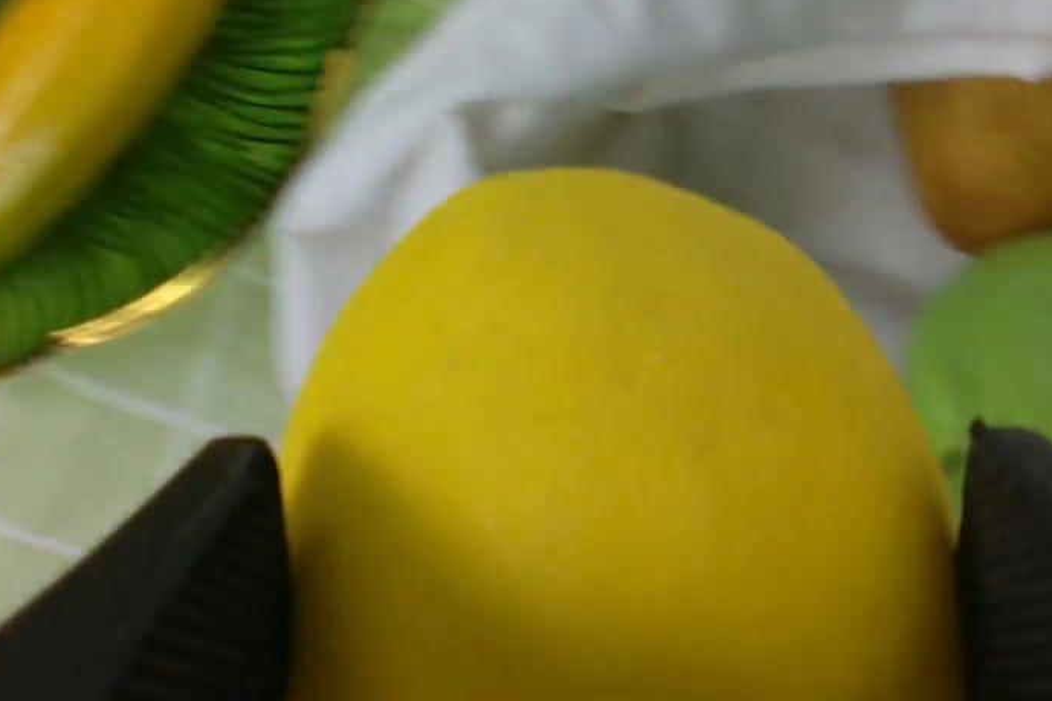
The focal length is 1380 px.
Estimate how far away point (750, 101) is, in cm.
30.9
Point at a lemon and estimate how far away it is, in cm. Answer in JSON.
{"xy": [622, 442], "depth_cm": 10.5}
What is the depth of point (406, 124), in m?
0.237
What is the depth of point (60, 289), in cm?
31.1
